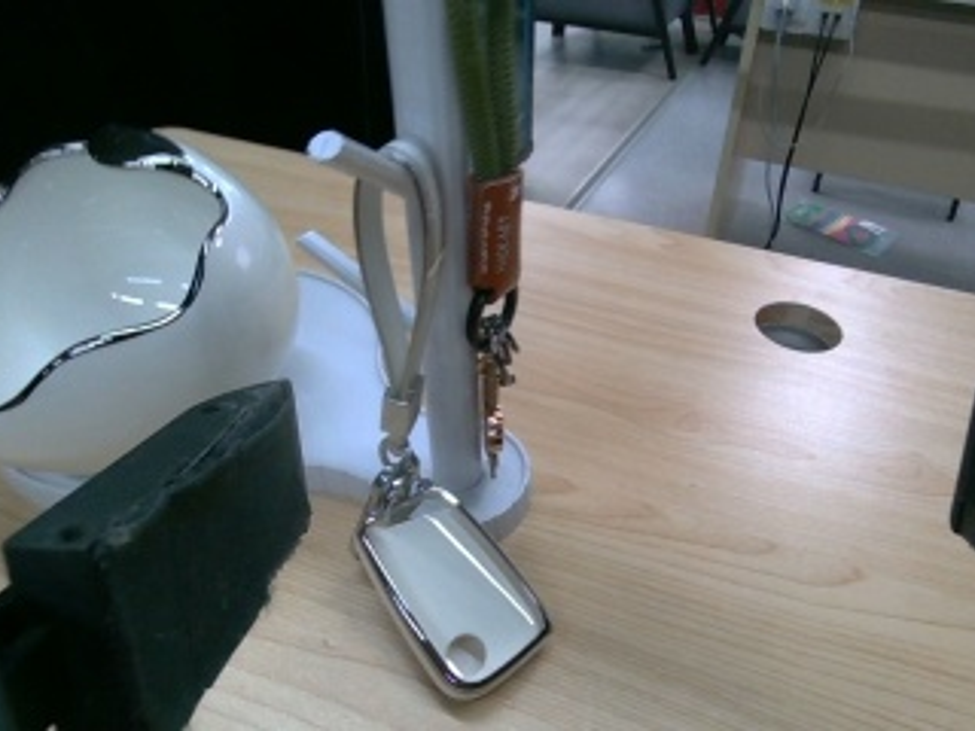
To grasp the white key fob, what opening width is needed?
1.5 inches

Figure out the length of the white key fob.
2.9 inches

Between the white bowl and the white key fob, what's closest to the camera?
The white key fob

